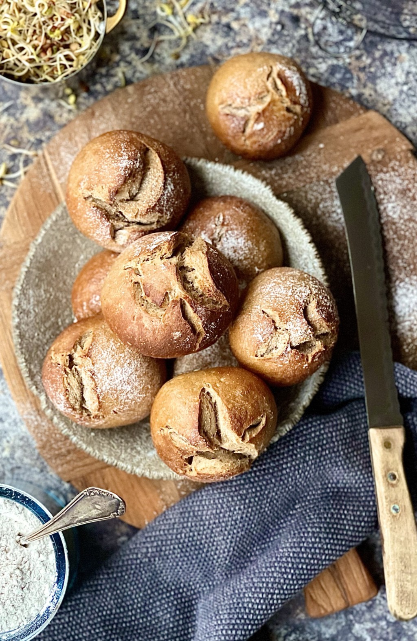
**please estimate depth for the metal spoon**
From where the picture was taken, the metal spoon is about 65.7 centimeters away.

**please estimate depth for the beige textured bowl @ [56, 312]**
From where the picture was taken, the beige textured bowl @ [56, 312] is about 70.8 centimeters away.

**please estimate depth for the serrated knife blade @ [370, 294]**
From where the picture was taken, the serrated knife blade @ [370, 294] is about 70.5 centimeters away.

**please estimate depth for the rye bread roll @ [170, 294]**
From where the picture was taken, the rye bread roll @ [170, 294] is about 59.7 centimeters away.

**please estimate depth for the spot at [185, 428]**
From where the picture was taken, the spot at [185, 428] is about 60.7 centimeters away.

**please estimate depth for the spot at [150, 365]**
From where the picture was taken, the spot at [150, 365] is about 65.4 centimeters away.

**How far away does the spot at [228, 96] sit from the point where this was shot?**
From where the picture was taken, the spot at [228, 96] is about 69.6 centimeters away.

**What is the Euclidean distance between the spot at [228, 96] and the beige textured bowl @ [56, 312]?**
A string stretched from the spot at [228, 96] to the beige textured bowl @ [56, 312] would measure 20.8 centimeters.

